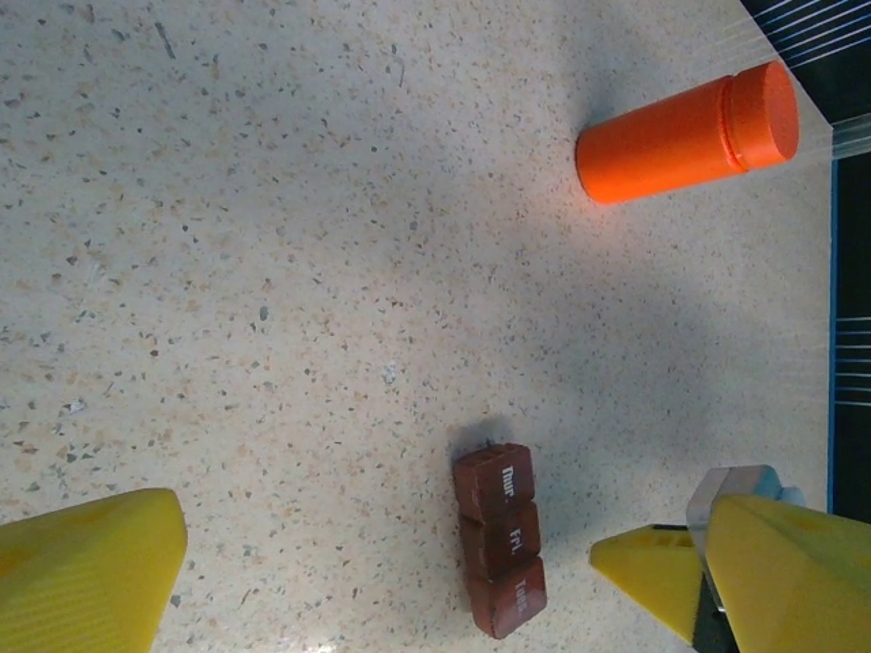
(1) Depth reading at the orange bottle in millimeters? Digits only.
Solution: 263
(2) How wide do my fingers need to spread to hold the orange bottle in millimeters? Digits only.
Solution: 50
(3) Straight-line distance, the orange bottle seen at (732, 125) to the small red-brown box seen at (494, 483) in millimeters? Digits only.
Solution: 213
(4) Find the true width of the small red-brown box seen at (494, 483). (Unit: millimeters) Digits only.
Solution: 40
